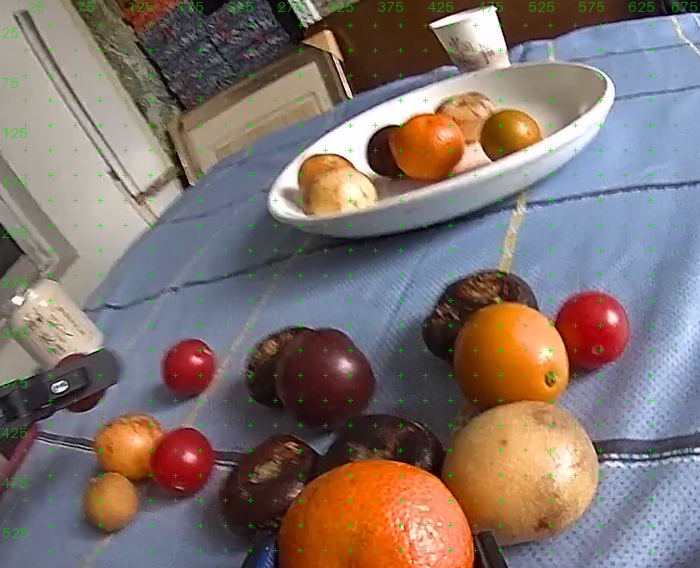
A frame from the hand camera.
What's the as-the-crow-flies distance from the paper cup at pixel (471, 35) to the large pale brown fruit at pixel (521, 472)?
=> ~19 inches
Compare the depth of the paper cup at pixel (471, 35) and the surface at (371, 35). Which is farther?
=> The surface at (371, 35)
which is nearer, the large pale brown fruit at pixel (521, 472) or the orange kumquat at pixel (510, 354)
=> The large pale brown fruit
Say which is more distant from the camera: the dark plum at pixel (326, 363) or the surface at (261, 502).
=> The dark plum at pixel (326, 363)
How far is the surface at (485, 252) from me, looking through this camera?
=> ~10 inches
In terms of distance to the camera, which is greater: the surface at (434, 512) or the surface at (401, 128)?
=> The surface at (401, 128)
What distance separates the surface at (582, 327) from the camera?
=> ~6 inches
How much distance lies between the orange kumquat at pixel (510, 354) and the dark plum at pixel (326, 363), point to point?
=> ~3 inches
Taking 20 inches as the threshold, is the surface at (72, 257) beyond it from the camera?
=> Yes
